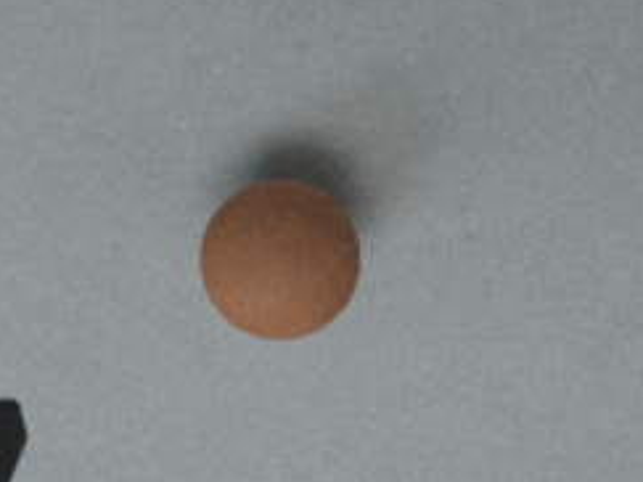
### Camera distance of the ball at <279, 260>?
23.2 cm.

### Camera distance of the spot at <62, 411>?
30.5 cm.

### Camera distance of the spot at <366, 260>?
27.6 cm.

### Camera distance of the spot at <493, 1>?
23.6 cm.

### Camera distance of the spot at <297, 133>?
25.6 cm.

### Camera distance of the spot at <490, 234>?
27.1 cm.

